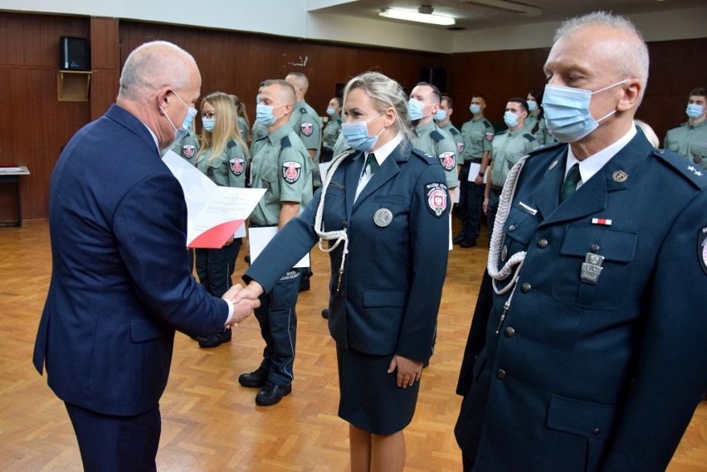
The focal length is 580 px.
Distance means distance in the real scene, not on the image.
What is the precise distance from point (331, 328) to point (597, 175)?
1119 millimetres

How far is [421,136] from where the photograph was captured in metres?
4.91

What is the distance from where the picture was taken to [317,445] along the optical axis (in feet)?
9.34

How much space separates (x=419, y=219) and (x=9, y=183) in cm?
752

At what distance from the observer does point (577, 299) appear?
1.29m

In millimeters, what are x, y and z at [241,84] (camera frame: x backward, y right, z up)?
(-8977, -1753, 2368)

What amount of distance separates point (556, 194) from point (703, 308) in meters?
0.41

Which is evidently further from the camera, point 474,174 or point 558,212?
point 474,174

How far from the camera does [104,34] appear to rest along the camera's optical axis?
7.53 meters

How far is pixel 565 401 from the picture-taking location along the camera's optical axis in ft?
4.33

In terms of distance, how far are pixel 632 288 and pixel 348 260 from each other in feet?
3.24

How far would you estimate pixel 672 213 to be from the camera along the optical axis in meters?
1.21

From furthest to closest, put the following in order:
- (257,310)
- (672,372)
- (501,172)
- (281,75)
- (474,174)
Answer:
(281,75) → (474,174) → (501,172) → (257,310) → (672,372)

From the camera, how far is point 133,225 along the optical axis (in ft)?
5.03

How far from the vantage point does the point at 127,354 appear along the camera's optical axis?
65.3 inches

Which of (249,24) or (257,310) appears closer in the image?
(257,310)

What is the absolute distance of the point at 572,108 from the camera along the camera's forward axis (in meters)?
1.34

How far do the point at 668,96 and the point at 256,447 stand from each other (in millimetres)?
7772

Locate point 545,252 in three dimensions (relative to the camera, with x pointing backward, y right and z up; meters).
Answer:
(-1.34, 0.45, -0.04)

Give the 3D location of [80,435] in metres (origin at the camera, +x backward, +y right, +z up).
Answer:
(-1.74, -0.83, -0.60)

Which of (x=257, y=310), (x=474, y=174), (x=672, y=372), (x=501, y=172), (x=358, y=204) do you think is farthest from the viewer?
(x=474, y=174)

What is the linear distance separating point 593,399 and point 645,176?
0.51 m

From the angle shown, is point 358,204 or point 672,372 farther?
point 358,204
